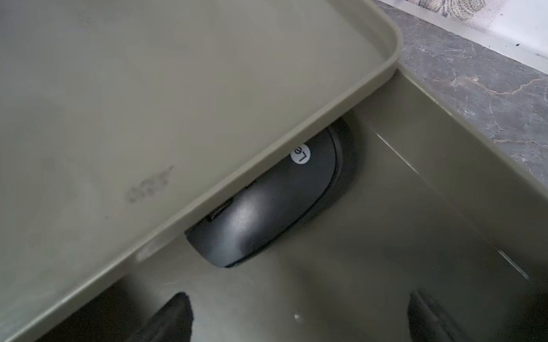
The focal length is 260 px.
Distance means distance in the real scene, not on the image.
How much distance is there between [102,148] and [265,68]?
0.234 ft

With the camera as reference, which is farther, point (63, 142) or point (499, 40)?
point (499, 40)

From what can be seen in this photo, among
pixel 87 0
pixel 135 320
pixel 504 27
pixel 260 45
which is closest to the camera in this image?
pixel 260 45

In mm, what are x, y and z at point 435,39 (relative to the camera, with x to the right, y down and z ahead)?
(219, -166, 332)

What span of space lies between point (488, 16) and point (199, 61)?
1.333 feet

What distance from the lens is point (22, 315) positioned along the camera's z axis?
0.309ft

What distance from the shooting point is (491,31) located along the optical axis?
1.084ft

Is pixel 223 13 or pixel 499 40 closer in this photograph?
pixel 223 13

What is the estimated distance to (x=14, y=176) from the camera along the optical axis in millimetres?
109

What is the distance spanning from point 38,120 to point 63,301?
0.072 meters

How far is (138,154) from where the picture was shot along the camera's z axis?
10.6cm

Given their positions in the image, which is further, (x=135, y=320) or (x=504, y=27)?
(x=504, y=27)

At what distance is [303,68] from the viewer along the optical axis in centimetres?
10.8

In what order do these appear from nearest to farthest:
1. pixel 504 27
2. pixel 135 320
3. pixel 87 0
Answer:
1. pixel 87 0
2. pixel 135 320
3. pixel 504 27

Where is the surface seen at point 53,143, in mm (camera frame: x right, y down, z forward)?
(-88, -11, 112)

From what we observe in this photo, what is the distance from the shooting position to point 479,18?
12.96 inches

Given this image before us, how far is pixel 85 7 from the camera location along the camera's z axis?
0.135 m

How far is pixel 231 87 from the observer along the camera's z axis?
0.111 metres

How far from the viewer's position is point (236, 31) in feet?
0.394

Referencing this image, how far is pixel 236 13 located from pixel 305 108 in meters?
0.060

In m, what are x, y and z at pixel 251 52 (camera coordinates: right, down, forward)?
(-0.010, -0.049, 0.115)

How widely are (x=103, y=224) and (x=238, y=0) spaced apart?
10.7 centimetres

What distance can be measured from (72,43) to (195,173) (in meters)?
0.091
